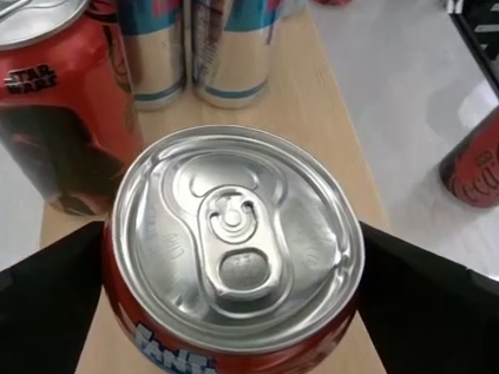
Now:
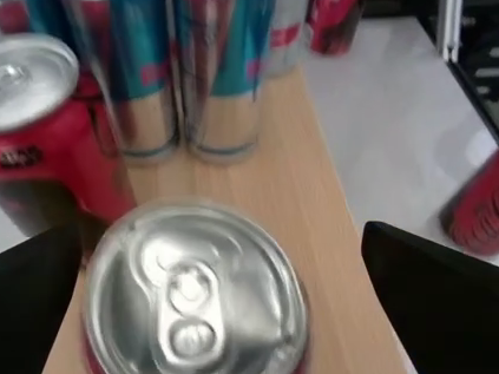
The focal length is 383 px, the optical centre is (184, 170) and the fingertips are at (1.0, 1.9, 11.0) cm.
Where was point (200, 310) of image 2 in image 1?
[247, 237]
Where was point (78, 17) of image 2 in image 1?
out of view
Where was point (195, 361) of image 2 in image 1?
[248, 291]
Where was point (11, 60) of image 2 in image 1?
out of view
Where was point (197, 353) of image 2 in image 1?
[249, 282]
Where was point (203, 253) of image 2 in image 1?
[241, 178]
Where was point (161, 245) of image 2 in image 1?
[192, 172]
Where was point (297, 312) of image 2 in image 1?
[352, 232]
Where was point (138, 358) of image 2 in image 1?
[180, 294]
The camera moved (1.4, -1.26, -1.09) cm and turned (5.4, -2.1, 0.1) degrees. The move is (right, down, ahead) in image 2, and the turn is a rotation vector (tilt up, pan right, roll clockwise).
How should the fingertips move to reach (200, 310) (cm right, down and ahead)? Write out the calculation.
In image 1: (247, 237)
Lens distortion: small
Without the rotation = (247, 237) rotated by (-5.4, 2.1, -0.1) degrees = (263, 275)
Shift in x = 263 − 200 = 63 px
Pixels from centre = 263 − 184 = 79 px
Depth = (focal length × move right − pixels from centre × move ahead) / shift = (383 × 1.4 − 79 × (-1.09)) / 63 = (536.2 − (-86.11)) / 63 = 622.31 / 63 = 9.9 cm
Right of the camera = (x − centre x) × depth / focal length = (200 − 184) × 9.9 / 383 = 0.4 cm
Down from the camera = (y − centre y) × depth / focal length = (310 − 170) × 9.9 / 383 = 3.6 cm
Offset = (right, down, depth) − fingertips = (0.4, 3.6, 9.9) − (1.0, 1.9, 11.0) = (-0.6, 1.7, -1.1) cm
Between the fingers? maybe
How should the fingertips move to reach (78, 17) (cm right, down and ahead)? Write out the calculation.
In image 1: out of view, so can't triangulate
Estimated depth ≈ 17.8 cm
Right of the camera = (x − centre x) × depth / focal length = (78 − 184) × 17.8 / 383 = -4.9 cm
Down from the camera = (y − centre y) × depth / focal length = (17 − 170) × 17.8 / 383 = -7.1 cm
Offset = (right, down, depth) − fingertips = (-4.9, -7.1, 17.8) − (1.0, 1.9, 11.0) = (-5.9, -9.0, 6.8) cm
Between the fingers? no
